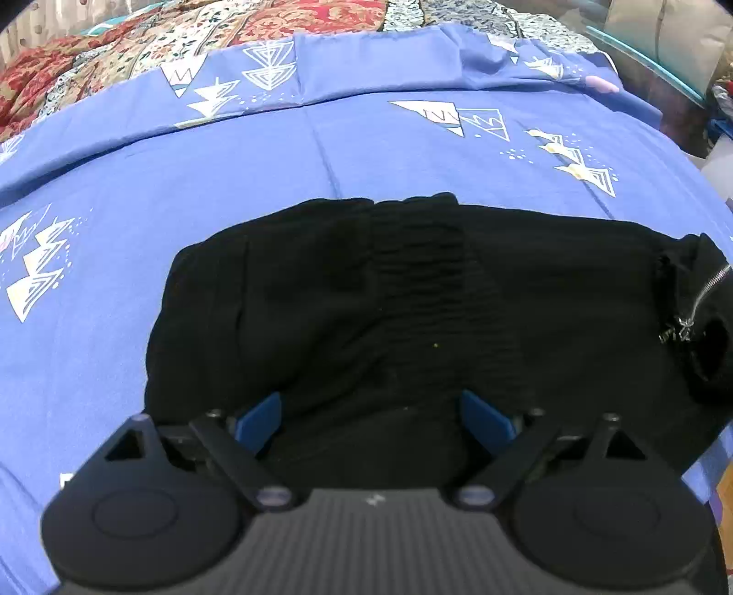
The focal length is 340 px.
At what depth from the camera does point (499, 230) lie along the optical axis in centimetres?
20.3

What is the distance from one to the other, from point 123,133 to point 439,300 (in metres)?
0.46

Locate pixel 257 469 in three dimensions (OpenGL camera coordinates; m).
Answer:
(-0.026, -0.034, -0.065)

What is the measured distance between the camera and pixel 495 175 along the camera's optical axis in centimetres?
27.5

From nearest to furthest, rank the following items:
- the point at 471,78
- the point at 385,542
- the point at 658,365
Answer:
the point at 385,542 → the point at 658,365 → the point at 471,78

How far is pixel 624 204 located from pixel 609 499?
0.34 meters

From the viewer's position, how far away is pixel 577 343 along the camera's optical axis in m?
0.16

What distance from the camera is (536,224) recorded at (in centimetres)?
21.3

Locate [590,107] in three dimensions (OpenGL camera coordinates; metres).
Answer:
(0.368, 0.352, -0.416)

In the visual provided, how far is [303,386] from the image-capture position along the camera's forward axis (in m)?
0.13

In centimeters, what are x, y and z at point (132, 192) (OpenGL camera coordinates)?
(-24.4, 12.1, -26.1)

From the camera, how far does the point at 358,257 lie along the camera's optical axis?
0.452 ft

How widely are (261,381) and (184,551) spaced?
0.276 feet

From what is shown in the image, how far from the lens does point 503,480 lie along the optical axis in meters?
0.06

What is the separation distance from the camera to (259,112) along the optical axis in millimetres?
350

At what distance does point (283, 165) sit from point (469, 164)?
0.17 m

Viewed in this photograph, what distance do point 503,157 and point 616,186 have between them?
138mm

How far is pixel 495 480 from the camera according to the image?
0.06 m

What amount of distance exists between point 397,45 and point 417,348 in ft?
1.54

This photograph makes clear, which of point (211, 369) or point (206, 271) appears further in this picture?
point (206, 271)

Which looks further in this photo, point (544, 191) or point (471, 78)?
point (471, 78)

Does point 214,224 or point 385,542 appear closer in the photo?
point 385,542

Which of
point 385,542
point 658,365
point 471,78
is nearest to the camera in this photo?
point 385,542
